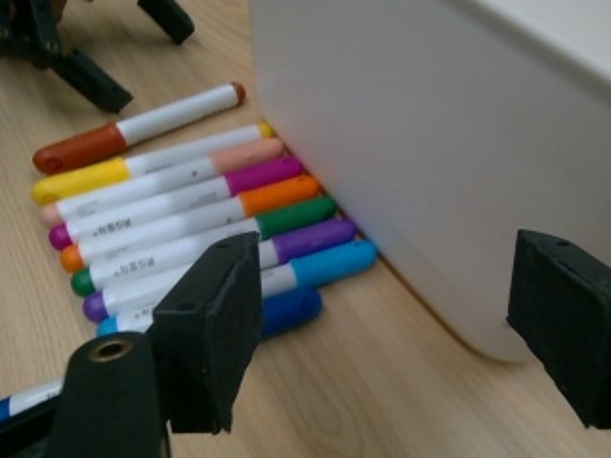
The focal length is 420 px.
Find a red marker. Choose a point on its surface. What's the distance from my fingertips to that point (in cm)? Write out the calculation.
Where the fingertips would meet: at (383, 261), depth ≈ 11.2 cm
Red marker: at (100, 144), depth ≈ 24.0 cm
Ahead = object depth - fingertip depth = 24.0 - 11.2 = 12.8 cm
Right of the fingertips ≈ -15.4 cm
Down from the fingertips ≈ -5.9 cm
Total distance = √(ahead² + right² + down²) = √(12.8² + (-15.4)² + (-5.9)²) = 20.9 cm
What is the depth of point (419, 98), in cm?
14.6
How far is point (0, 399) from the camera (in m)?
0.17
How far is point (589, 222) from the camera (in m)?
0.12
